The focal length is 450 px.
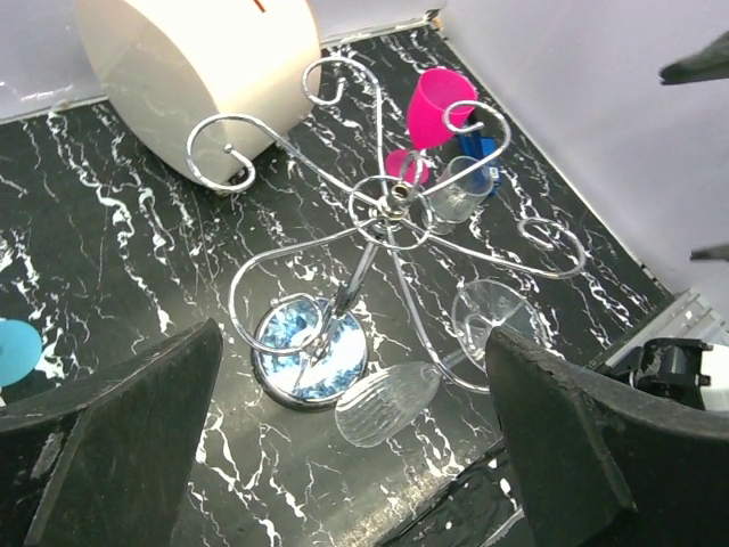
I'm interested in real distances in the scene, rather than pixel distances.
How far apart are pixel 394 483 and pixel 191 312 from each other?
0.317 m

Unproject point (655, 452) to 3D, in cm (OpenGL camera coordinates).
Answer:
(4.3, -2.6, -6.4)

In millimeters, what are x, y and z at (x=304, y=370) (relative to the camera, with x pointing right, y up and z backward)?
(-61, -111, -526)

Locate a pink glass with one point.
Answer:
(439, 103)

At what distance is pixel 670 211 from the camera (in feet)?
2.406

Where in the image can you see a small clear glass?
(456, 188)

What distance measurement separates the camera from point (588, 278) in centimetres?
73.0

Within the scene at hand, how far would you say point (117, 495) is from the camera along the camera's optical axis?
87mm

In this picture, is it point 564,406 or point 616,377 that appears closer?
point 564,406

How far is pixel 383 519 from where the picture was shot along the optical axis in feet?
1.639

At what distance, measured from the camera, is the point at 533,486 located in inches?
4.27

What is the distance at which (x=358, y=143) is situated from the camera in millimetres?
735

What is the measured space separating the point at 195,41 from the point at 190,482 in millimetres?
445

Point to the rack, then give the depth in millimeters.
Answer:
[393, 205], 271 millimeters

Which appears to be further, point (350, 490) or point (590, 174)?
point (590, 174)

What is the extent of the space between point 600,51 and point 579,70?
1.76 inches

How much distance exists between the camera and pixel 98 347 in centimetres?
50.4

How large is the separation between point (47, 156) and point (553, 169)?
0.814 metres

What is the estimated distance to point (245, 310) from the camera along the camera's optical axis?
1.853ft

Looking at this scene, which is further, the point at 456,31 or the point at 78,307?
the point at 456,31
